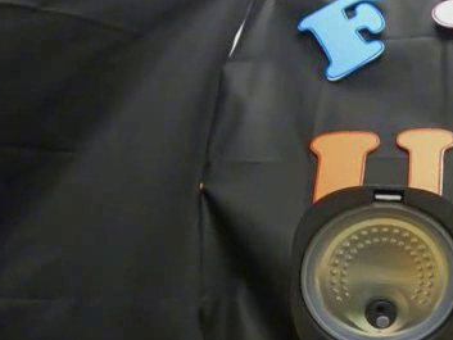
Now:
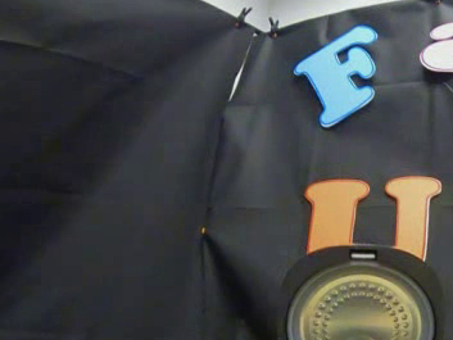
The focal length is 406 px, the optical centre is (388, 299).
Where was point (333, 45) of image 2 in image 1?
[339, 1]
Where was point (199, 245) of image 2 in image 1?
[197, 201]
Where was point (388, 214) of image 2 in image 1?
[399, 166]
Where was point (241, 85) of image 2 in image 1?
[242, 41]
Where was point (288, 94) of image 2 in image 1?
[291, 49]
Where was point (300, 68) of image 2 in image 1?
[305, 24]
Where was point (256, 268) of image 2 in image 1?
[258, 223]
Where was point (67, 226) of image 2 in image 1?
[57, 185]
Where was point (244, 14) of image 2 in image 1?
out of view
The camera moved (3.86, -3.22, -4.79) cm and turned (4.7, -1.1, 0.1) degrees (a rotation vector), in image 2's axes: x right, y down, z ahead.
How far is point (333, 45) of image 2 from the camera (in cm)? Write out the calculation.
Same point in image 1: (339, 1)
Lens distortion: too large to triangulate
Depth ≈ 95.3 cm
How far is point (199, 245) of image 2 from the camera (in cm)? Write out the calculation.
Same point in image 1: (197, 201)
Lens distortion: too large to triangulate
Depth ≈ 95.3 cm
